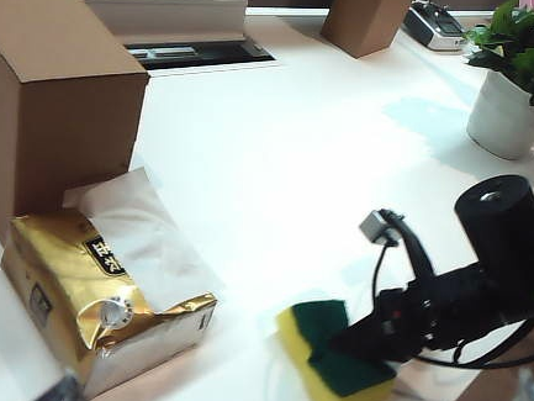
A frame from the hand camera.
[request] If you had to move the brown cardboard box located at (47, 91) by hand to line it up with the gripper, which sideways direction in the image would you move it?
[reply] right
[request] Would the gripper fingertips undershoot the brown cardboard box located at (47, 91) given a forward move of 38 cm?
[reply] No.
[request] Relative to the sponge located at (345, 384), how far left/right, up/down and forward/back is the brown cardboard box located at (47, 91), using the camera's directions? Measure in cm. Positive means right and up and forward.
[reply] (-19.9, +22.7, -8.1)
